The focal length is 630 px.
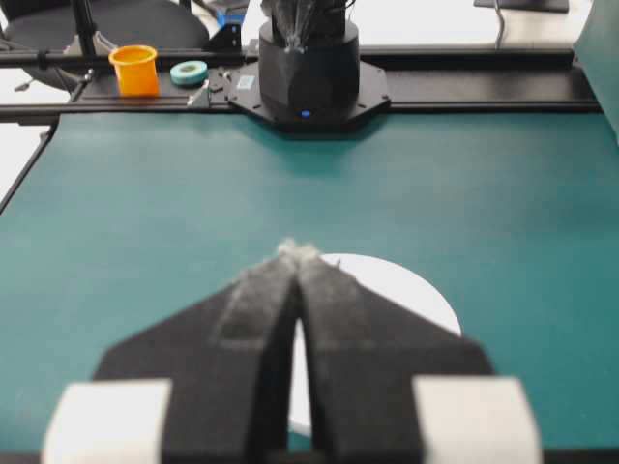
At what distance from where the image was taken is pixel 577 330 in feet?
1.676

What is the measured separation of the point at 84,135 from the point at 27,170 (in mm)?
91

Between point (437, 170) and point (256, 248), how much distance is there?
9.60 inches

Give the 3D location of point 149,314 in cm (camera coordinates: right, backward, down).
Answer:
(-12.9, -52.2, 6.1)

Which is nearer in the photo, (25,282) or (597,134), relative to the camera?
(25,282)

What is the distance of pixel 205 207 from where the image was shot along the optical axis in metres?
0.649

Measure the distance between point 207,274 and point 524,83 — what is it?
58.5 centimetres

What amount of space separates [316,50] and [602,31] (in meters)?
0.396

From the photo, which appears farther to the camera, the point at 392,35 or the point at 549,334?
the point at 392,35

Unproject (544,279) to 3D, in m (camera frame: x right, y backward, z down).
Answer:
(0.213, -0.561, 0.035)

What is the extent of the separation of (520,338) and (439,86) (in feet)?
1.615

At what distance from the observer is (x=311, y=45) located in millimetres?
735

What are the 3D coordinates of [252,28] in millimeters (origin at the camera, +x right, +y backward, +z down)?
(-92, -1110, -375)

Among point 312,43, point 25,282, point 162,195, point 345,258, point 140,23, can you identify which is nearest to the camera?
point 345,258

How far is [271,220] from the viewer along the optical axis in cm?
63.0

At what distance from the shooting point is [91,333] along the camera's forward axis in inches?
19.88

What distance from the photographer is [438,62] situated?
0.945 meters

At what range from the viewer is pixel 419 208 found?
649 mm

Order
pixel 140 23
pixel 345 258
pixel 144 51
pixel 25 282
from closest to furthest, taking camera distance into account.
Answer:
1. pixel 345 258
2. pixel 25 282
3. pixel 144 51
4. pixel 140 23

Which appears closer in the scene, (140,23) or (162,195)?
(162,195)

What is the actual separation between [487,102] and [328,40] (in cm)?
24.0

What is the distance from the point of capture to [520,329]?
51.2cm

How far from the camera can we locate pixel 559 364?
18.96 inches
